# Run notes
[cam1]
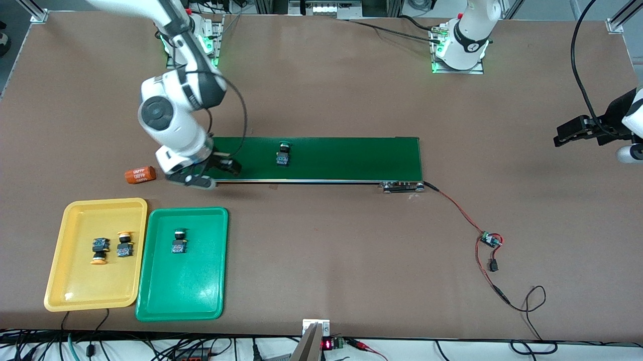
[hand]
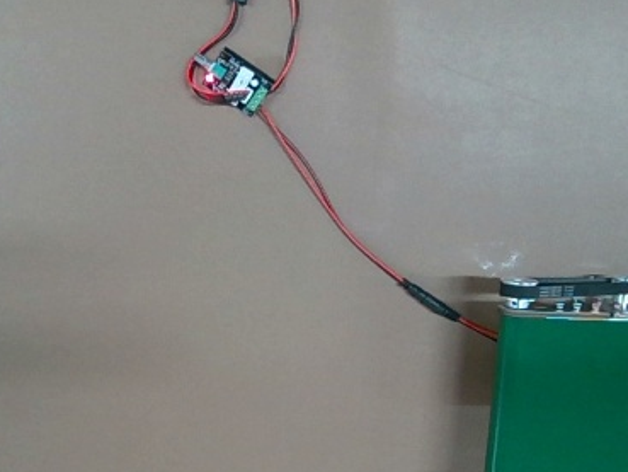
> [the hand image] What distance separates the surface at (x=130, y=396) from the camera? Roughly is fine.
Looks like 0.57 metres.
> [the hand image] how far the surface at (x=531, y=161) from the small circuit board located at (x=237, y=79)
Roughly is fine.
Estimated: 0.26 metres.
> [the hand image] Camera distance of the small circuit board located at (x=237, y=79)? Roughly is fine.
Maybe 0.53 metres.
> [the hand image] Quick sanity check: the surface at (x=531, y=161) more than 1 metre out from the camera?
no
